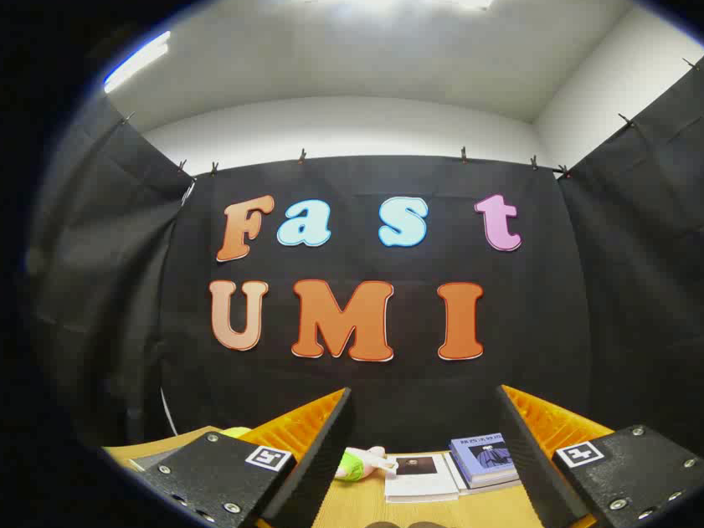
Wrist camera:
For point [393, 394] versus point [543, 87], the deeper object is point [543, 87].
Judging by eye, point [347, 339] is 91.3cm from the camera.
In this image, the depth of point [489, 265] is roughly 93.4cm.
The camera is separated from point [297, 104] by 190.6cm.
How much farther point [379, 250] is than point [411, 408] from the camera: 23.5cm.
